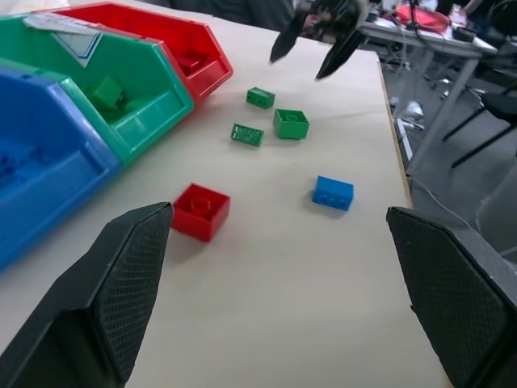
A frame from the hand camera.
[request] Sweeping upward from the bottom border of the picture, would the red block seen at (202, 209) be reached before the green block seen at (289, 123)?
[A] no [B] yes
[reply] [B]
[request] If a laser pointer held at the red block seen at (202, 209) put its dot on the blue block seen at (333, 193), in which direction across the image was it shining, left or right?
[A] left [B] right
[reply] [B]
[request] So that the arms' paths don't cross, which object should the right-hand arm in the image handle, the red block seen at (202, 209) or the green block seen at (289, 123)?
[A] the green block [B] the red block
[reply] [A]
